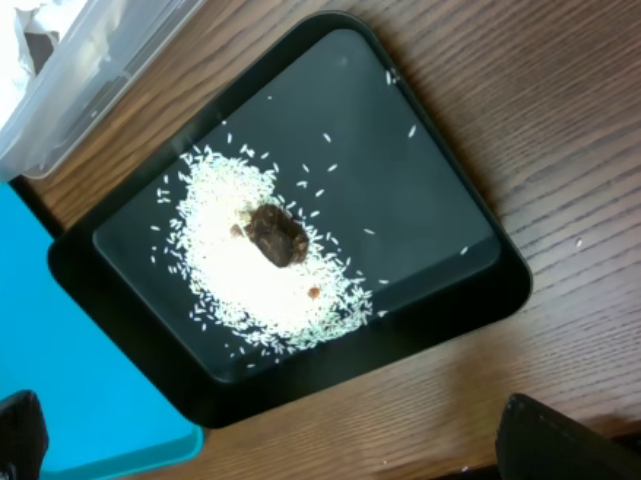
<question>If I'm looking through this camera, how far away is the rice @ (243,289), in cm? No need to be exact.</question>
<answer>34 cm</answer>
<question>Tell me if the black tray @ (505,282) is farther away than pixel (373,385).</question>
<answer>Nope</answer>
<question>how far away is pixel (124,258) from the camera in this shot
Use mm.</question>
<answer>349 mm</answer>
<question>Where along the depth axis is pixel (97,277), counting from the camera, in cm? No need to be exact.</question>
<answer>35 cm</answer>
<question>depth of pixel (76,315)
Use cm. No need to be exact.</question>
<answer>39 cm</answer>
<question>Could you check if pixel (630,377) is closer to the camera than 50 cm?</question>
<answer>Yep</answer>
